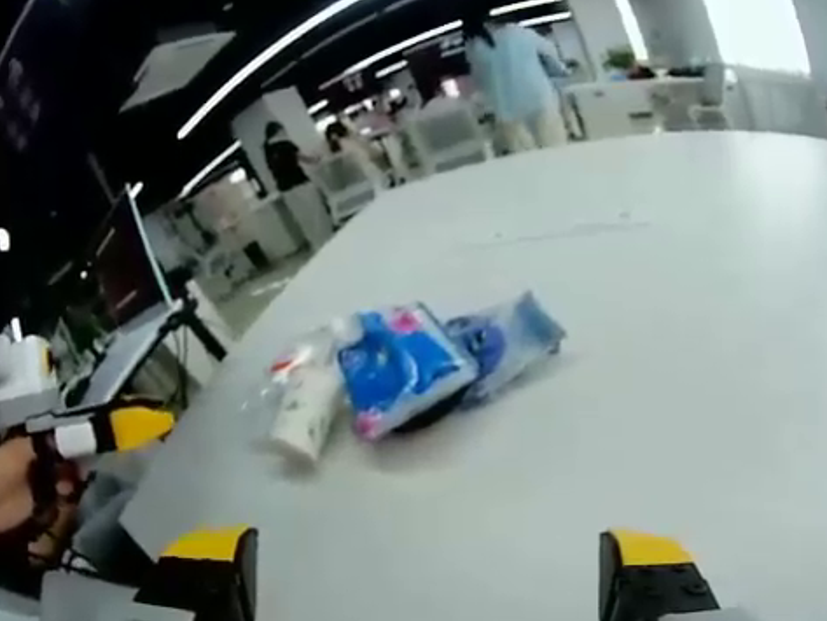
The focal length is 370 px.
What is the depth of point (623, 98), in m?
2.163
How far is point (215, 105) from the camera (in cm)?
351.2
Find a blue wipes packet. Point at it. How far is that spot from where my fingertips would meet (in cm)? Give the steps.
Where the fingertips would meet: at (449, 508), depth ≈ 12.8 cm
Blue wipes packet: at (399, 362), depth ≈ 31.4 cm
Ahead = object depth - fingertip depth = 31.4 - 12.8 = 18.6 cm
Right of the fingertips ≈ -2.8 cm
Down from the fingertips ≈ -5.1 cm
Straight-line distance = √(ahead² + right² + down²) = √(18.6² + (-2.8)² + (-5.1)²) = 19.5 cm
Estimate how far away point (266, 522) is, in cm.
30.8
